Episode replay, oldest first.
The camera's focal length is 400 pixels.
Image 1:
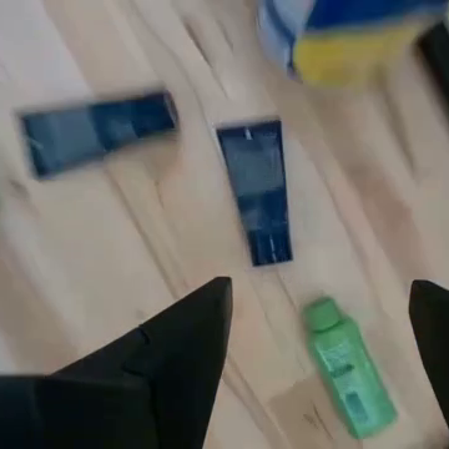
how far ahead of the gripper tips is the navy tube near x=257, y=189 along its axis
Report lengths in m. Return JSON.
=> {"value_m": 0.169}
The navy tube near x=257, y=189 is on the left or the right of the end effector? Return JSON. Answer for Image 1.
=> {"value": "left"}
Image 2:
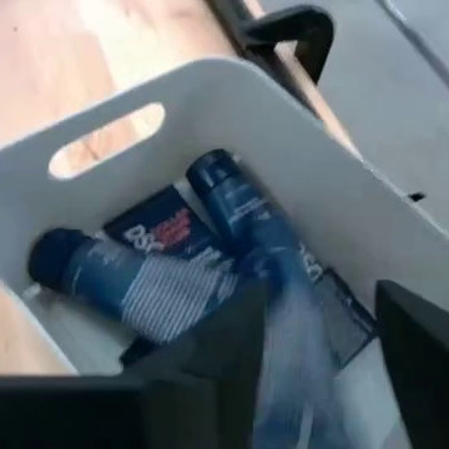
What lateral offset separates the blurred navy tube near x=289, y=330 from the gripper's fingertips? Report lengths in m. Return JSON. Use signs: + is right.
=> {"right_m": -0.008}
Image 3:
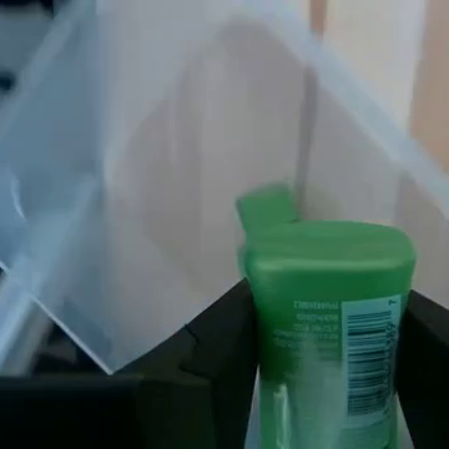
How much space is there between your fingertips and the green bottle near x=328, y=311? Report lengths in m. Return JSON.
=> {"value_m": 0.030}
